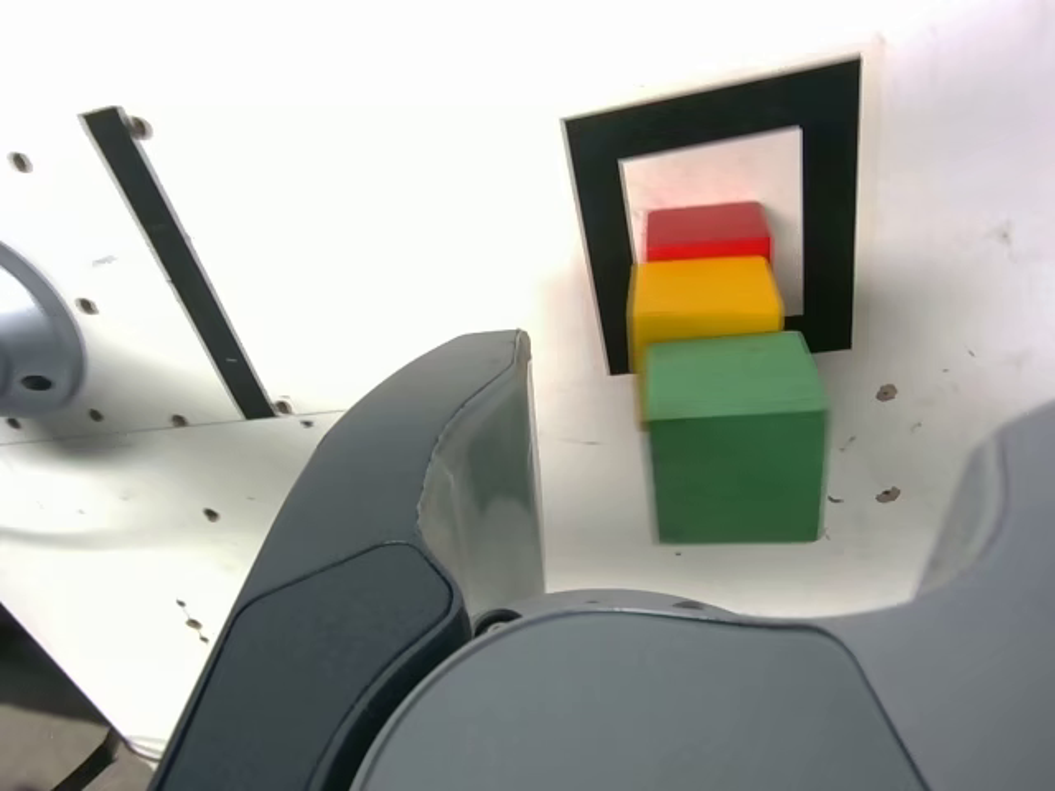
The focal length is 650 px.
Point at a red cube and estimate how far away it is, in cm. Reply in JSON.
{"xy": [727, 229], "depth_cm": 21.1}
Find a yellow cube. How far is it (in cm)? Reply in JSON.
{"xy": [709, 297], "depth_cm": 18.1}
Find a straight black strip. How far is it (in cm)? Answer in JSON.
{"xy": [107, 124], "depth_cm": 25.8}
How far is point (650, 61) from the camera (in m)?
0.214
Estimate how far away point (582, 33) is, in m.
0.213
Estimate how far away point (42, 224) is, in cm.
28.8
